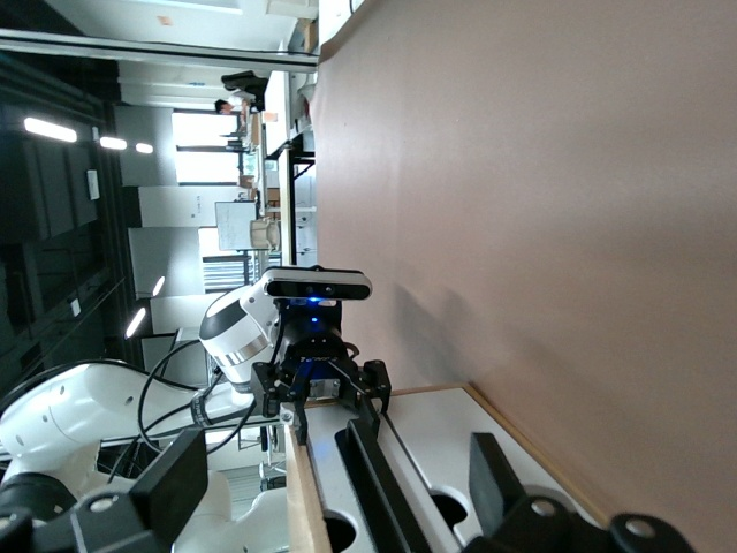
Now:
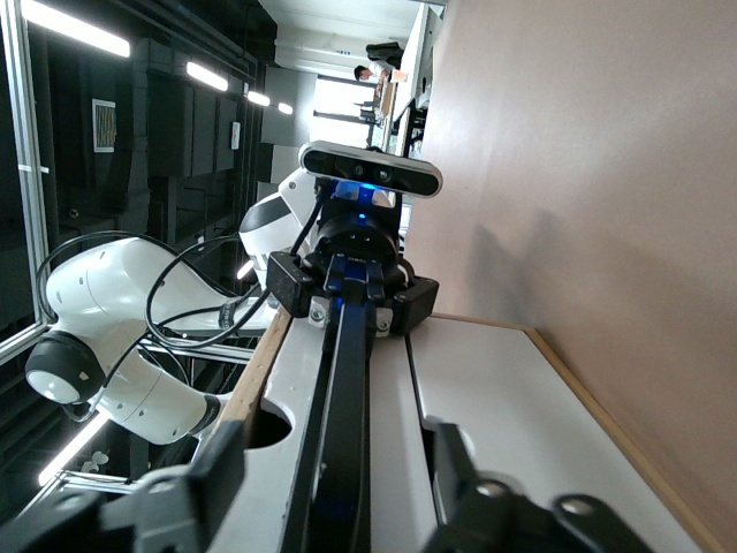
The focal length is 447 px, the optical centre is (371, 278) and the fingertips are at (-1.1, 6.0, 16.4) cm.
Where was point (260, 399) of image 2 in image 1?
[323, 511]
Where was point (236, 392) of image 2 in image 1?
[307, 512]
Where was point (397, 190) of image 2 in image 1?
[339, 299]
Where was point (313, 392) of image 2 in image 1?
[355, 492]
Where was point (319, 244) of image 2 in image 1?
[287, 351]
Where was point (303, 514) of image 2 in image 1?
out of view
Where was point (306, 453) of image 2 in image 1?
[383, 545]
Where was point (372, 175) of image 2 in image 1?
[319, 291]
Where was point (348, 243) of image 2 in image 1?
[310, 346]
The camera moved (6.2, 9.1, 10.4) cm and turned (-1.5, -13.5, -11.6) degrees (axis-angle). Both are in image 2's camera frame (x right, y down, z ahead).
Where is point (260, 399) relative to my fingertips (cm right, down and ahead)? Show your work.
In image 1: (323, 511)
Lens distortion: small
Without the rotation = (323, 511) rotated by (1.5, 13.5, 11.6) degrees = (384, 491)
Parallax in x = 384 − 260 = 124 px
Pixels from centre = 384 − 371 = 13 px
Depth = (focal length × move right − pixels from centre × move ahead) / parallax = (447 × 6.2 − 13 × 10.4) / 124 = (2771.4 − 135.2) / 124 = 2636.2 / 124 = 21.3 cm
Right of the camera = (x − centre x) × depth / focal length = (260 − 371) × 21.3 / 447 = -5.3 cm
Down from the camera = (y − centre y) × depth / focal length = (399 − 278) × 21.3 / 447 = 5.8 cm
Offset = (right, down, depth) − fingertips = (-5.3, 5.8, 21.3) − (-1.1, 6.0, 16.4) = (-4.2, -0.2, 4.9) cm
Between the fingers? no
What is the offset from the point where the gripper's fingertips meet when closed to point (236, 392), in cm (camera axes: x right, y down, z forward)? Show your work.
In image 1: (307, 512)
Lens distortion: small
Without the rotation = (307, 512) rotated by (1.5, 13.5, 11.6) degrees = (369, 487)
Parallax in x = 369 − 236 = 133 px
Pixels from centre = 369 − 371 = -2 px
Depth = (focal length × move right − pixels from centre × move ahead) / parallax = (447 × 6.2 − (-2) × 10.4) / 133 = (2771.4 − (-20.8)) / 133 = 2792.2 / 133 = 21.0 cm
Right of the camera = (x − centre x) × depth / focal length = (236 − 371) × 21.0 / 447 = -6.3 cm
Down from the camera = (y − centre y) × depth / focal length = (392 − 278) × 21.0 / 447 = 5.4 cm
Offset = (right, down, depth) − fingertips = (-6.3, 5.4, 21.0) − (-1.1, 6.0, 16.4) = (-5.2, -0.6, 4.6) cm
Between the fingers? no
